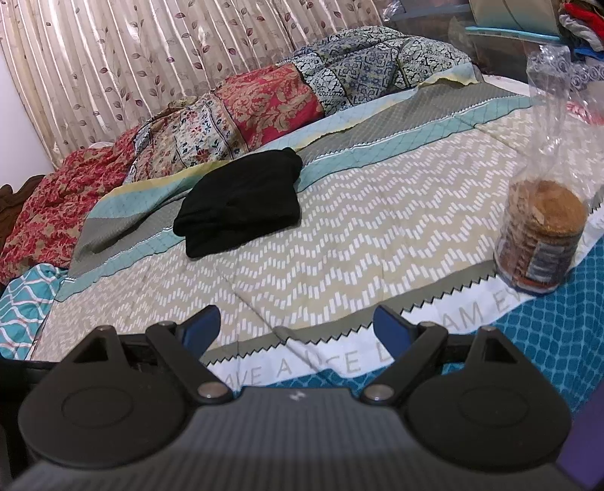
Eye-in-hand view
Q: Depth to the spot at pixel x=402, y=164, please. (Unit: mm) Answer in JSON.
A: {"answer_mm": 399}
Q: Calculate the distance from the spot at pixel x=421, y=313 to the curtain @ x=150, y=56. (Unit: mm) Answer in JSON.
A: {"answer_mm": 1449}
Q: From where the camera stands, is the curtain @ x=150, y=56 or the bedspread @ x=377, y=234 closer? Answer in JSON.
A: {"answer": "bedspread"}
